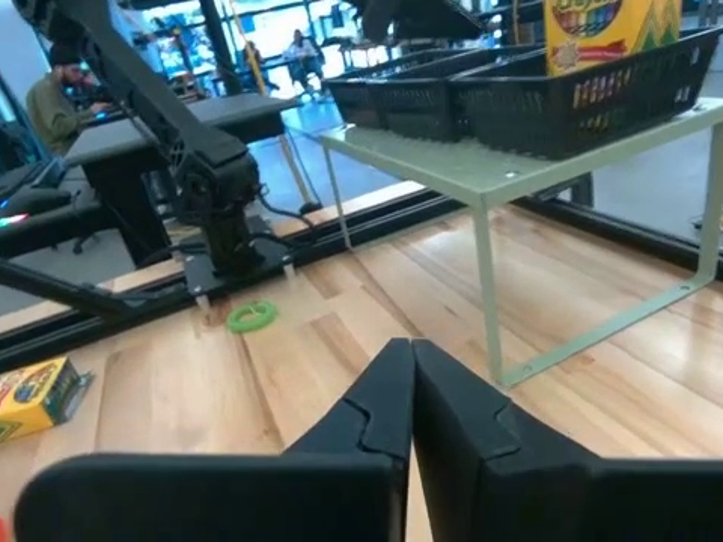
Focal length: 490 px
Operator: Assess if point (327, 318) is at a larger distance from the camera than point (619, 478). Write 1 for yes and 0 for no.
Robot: 1
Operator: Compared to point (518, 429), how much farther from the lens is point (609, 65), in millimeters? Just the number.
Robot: 224
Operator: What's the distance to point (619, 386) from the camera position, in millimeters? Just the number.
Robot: 335
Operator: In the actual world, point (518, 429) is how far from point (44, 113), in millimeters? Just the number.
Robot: 4111
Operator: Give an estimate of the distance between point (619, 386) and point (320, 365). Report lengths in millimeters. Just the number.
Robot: 236
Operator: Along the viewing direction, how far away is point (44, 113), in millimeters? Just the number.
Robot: 3366
